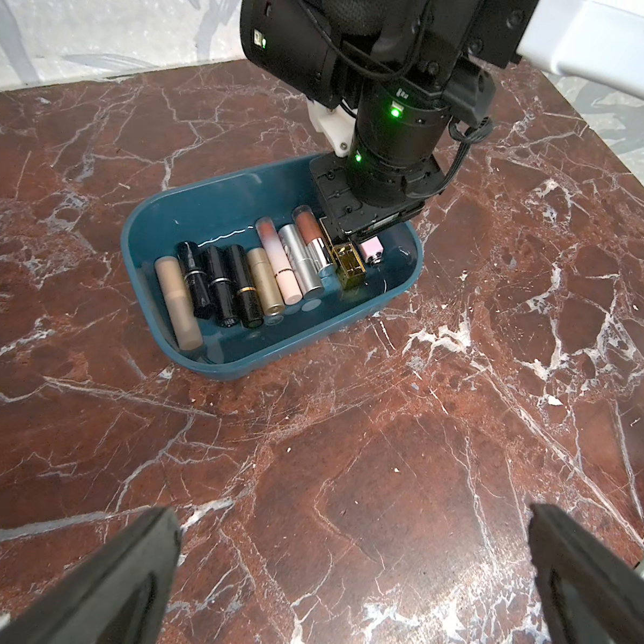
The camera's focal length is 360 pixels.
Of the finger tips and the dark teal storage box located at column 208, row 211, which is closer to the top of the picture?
The dark teal storage box located at column 208, row 211
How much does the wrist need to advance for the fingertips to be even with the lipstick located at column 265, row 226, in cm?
31 cm
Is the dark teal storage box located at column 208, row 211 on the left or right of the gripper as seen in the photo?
Left
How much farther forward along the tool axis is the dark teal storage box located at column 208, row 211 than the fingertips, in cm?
29 cm
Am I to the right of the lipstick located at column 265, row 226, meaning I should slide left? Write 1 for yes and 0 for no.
1
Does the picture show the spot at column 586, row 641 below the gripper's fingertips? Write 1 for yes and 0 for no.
1
